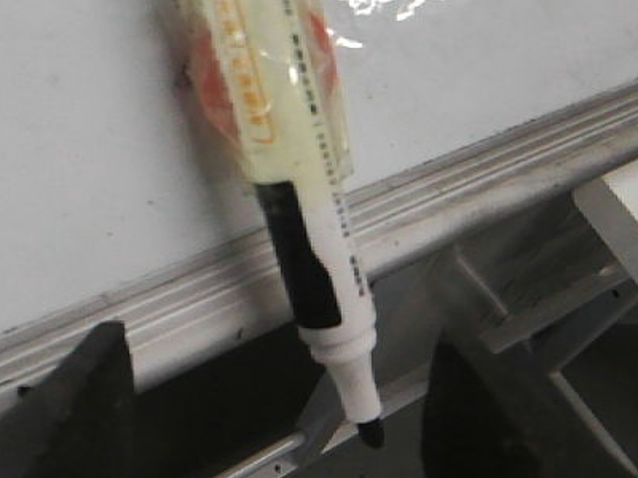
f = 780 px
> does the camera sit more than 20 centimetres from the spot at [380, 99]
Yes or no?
no
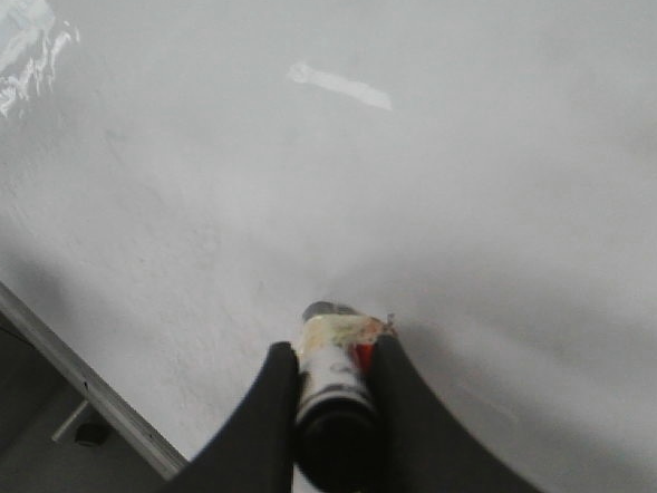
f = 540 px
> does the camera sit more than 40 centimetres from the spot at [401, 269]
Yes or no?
no
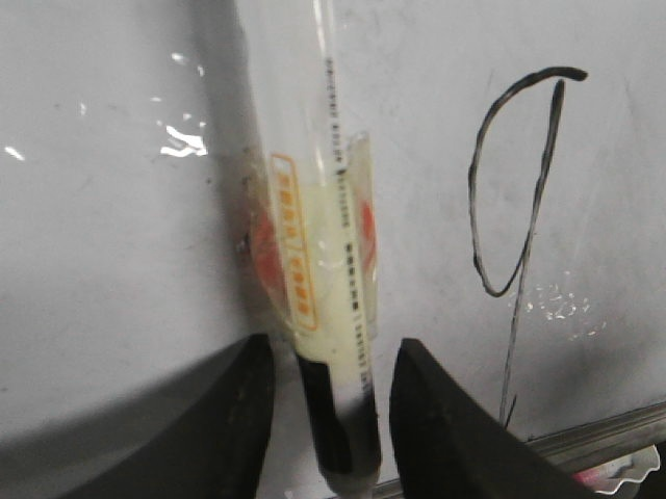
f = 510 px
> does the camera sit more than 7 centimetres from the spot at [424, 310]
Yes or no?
yes
